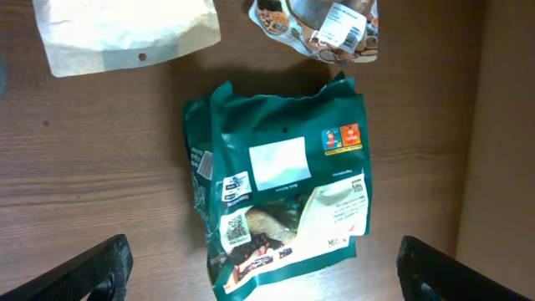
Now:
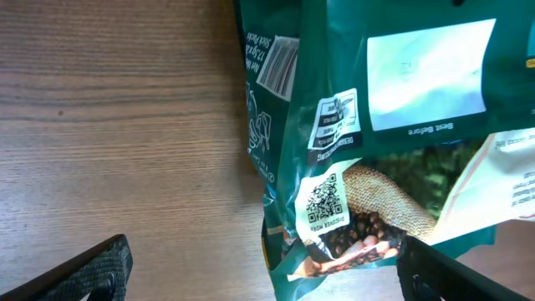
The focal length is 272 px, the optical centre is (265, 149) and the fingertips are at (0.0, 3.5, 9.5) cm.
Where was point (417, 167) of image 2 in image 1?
[282, 207]
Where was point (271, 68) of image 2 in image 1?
[203, 165]
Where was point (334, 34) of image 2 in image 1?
[230, 149]
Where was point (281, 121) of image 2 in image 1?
[208, 189]
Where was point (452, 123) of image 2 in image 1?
[296, 183]
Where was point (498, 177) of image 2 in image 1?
[323, 208]
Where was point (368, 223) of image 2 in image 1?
[260, 239]
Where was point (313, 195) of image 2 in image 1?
[229, 225]
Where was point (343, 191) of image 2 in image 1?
[246, 223]
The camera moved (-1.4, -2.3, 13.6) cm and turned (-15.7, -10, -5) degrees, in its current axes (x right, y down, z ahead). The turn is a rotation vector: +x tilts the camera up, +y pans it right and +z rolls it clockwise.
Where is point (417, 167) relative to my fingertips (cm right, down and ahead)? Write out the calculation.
In image 1: (282, 207)
Lens distortion: small
Without the rotation = (282, 207) rotated by (15.7, 10, 5) degrees = (328, 135)
Parallax in x = 328 − 417 = -89 px
Pixels from centre = 328 − 265 = 63 px
Depth = (focal length × move right − pixels from centre × move ahead) ÷ parallax = (272 × (-1.4) − 63 × 13.6) ÷ (-89) = (-380.8 − 856.8) ÷ (-89) = -1237.6 ÷ (-89) = 13.9 cm
Right of the camera = (x − centre x) × depth ÷ focal length = (417 − 265) × 13.9 ÷ 272 = 7.8 cm
Down from the camera = (y − centre y) × depth ÷ focal length = (167 − 149) × 13.9 ÷ 272 = 0.9 cm
Offset = (right, down, depth) − fingertips = (7.8, 0.9, 13.9) − (0.0, 3.5, 9.5) = (7.8, -2.6, 4.4) cm
Would closing now pinch that exact spot? no
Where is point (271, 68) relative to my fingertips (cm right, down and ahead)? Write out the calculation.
In image 1: (203, 165)
Lens distortion: small
Without the rotation = (203, 165) rotated by (15.7, 10, 5) degrees = (253, 87)
Parallax in y = 87 − 68 = 19 px
Pixels from centre = 87 − 149 = -62 px
Depth = (focal length × move down − pixels from centre × move ahead) ÷ parallax = (272 × (-2.3) − (-62) × 13.6) ÷ 19 = (-625.6 − (-843.2)) ÷ 19 = 217.6 ÷ 19 = 11.5 cm
Right of the camera = (x − centre x) × depth ÷ focal length = (271 − 265) × 11.5 ÷ 272 = 0.3 cm
Down from the camera = (y − centre y) × depth ÷ focal length = (68 − 149) × 11.5 ÷ 272 = -3.4 cm
Offset = (right, down, depth) − fingertips = (0.3, -3.4, 11.5) − (0.0, 3.5, 9.5) = (0.3, -6.9, 2.0) cm
Would closing now pinch that exact spot? no
